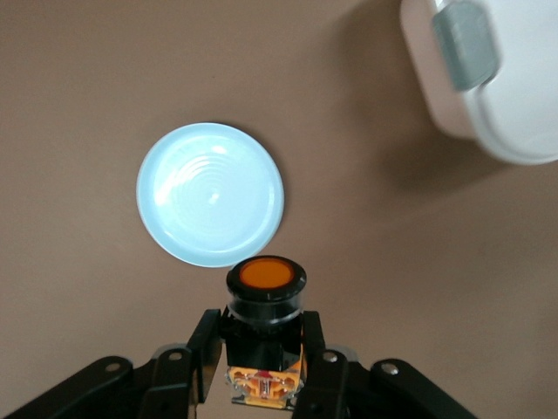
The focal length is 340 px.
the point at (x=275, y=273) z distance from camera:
6 inches
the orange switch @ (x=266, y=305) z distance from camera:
5 inches
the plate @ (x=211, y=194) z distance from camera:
17 inches
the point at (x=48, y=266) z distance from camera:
18 inches
